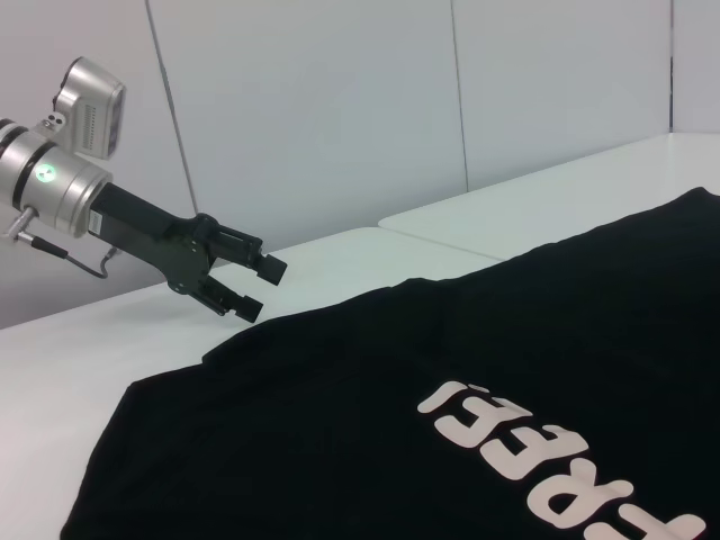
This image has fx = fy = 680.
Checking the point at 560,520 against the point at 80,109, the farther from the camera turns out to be the point at 80,109.
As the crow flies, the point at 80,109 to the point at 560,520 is 473mm.
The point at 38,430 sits 469mm from the camera.
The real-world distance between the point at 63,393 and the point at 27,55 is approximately 373mm.
